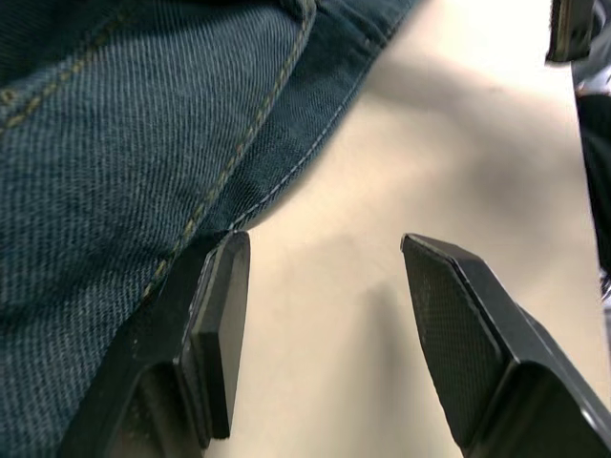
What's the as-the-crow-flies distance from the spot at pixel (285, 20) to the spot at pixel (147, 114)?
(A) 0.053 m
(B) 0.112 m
A
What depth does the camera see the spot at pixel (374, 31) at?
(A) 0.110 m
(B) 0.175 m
B
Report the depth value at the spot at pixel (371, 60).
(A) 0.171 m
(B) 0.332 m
A
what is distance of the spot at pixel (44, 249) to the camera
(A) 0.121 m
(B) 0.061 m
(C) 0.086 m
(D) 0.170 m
B
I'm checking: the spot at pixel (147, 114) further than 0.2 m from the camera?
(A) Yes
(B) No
B
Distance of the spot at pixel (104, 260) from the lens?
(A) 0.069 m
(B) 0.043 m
A
